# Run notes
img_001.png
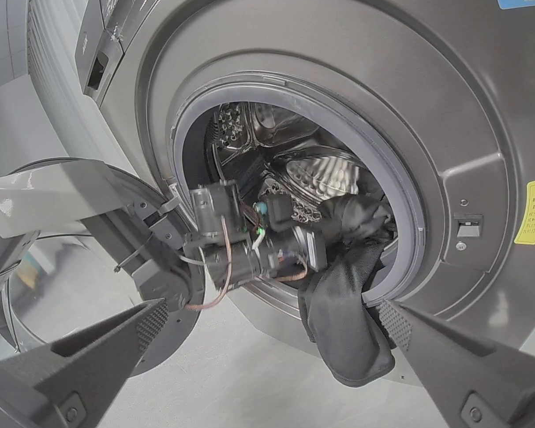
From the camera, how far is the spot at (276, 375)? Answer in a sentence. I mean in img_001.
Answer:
The camera is separated from the spot at (276, 375) by 542 mm.
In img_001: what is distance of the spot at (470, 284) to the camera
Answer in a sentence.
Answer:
The camera is separated from the spot at (470, 284) by 162 mm.
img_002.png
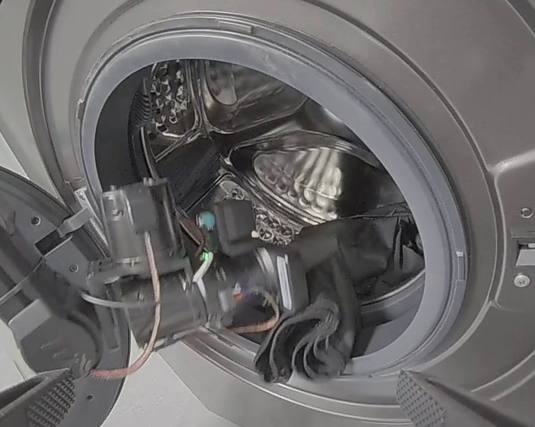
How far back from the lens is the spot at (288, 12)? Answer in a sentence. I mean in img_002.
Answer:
Along the camera's viewing axis, the spot at (288, 12) is 140 mm out.
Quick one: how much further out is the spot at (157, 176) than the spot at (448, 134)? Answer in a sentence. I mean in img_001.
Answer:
The spot at (157, 176) sits deeper in the scene than the spot at (448, 134), by 251 mm.
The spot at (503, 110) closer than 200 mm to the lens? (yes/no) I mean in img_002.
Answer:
Yes.
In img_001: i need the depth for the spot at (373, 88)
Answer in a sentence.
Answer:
The spot at (373, 88) is at a depth of 119 mm.
